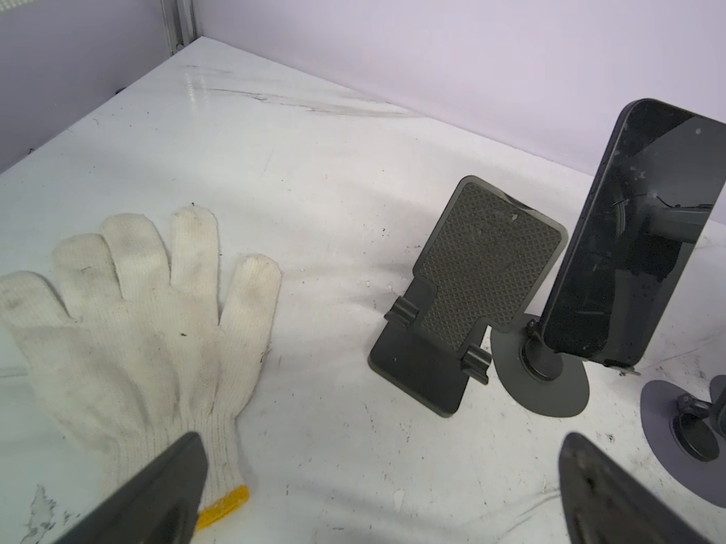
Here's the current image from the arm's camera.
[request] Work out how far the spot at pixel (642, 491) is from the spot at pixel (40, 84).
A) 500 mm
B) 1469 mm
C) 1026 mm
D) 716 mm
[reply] A)
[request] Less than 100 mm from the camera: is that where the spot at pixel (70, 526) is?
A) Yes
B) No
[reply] B)
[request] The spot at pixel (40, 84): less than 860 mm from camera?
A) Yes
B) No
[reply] A)
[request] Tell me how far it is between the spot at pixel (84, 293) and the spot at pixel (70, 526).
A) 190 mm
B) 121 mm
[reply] B)
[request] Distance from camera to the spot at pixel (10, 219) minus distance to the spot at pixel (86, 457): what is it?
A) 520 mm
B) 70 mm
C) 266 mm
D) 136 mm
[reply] B)
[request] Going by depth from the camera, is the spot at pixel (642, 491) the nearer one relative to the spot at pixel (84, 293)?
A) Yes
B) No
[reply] A)
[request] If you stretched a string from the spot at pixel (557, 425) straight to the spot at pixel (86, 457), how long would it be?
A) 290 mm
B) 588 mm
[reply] A)
